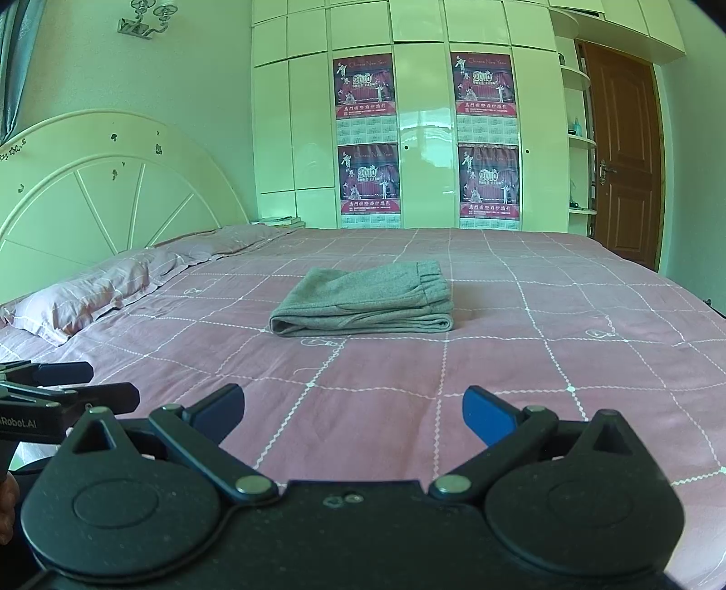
### How far is the surface at [262, 38] from me, looking through this camera? A rough figure will do.
1.6 m.

### Check if the white headboard at [105, 195] is closer to camera than the surface at [272, 58]. Return a boolean.
True

### the depth at the surface at [350, 387]? A rough figure will do.
0.4 m.

### Determine whether the surface at [287, 189] is positioned at a distance of less than 1 m from the camera. Return a boolean.
False

### quick check: the surface at [425, 412] or the surface at [556, 89] closer to cam?
The surface at [425, 412].

### Estimate, in the real 3D scene, the distance from the surface at [272, 58] to the white headboard at [105, 195]. A rough figure will do.
1.5 m.

